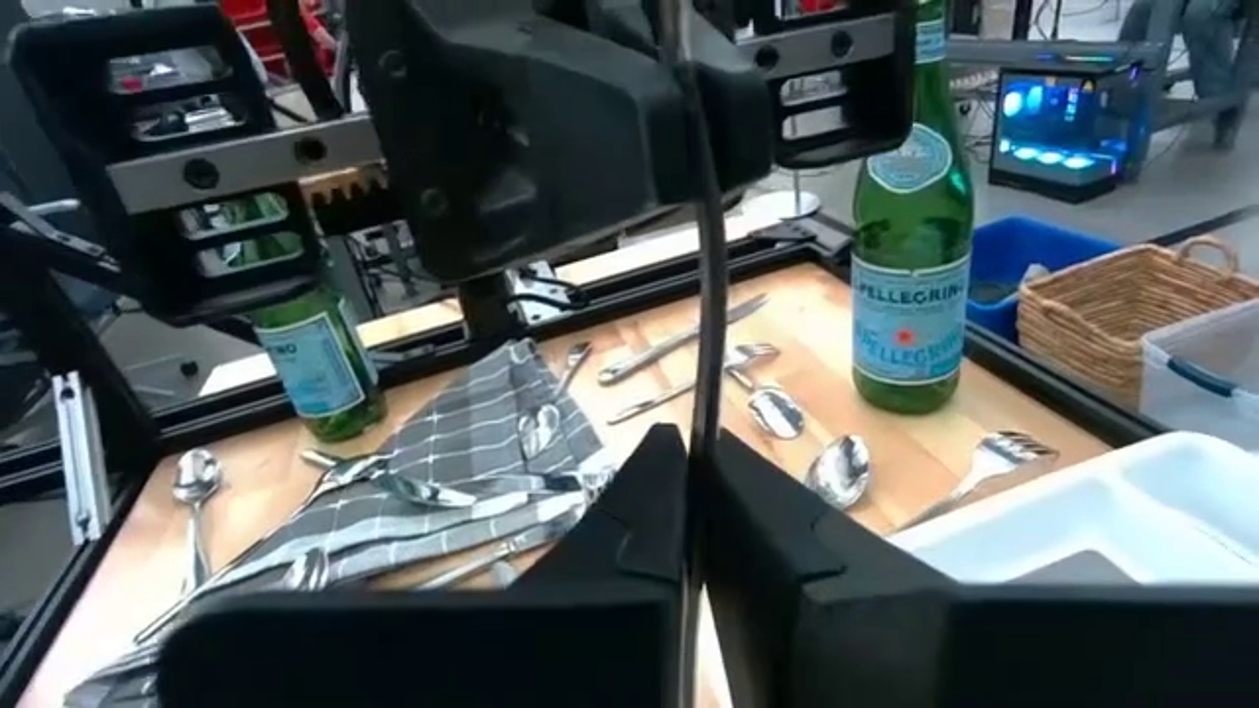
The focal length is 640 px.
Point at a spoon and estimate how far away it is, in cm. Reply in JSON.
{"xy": [837, 478], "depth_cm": 43.7}
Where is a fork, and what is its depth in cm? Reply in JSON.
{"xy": [1012, 453], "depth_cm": 40.8}
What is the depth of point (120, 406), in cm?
58.6
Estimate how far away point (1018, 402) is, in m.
0.47
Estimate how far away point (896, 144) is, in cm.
17.1
